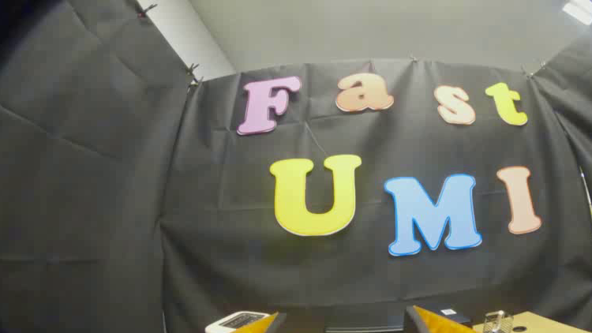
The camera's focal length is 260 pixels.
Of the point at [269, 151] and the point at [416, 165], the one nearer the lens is the point at [416, 165].
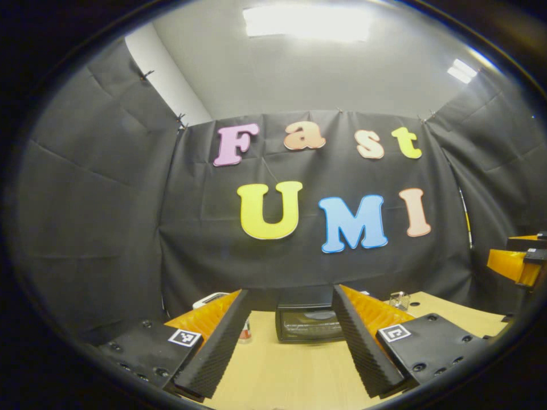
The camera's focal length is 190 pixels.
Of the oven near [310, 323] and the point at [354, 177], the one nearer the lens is the oven near [310, 323].
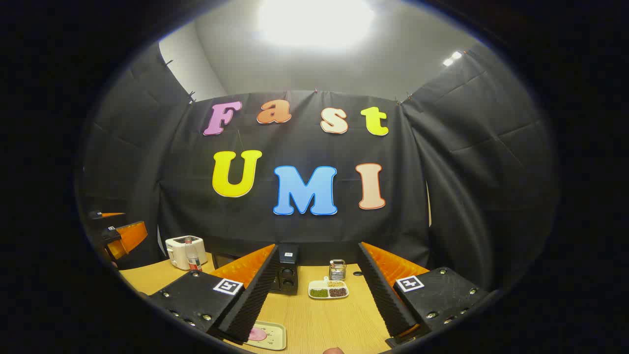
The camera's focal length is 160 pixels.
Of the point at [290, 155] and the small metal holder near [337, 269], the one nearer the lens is the small metal holder near [337, 269].
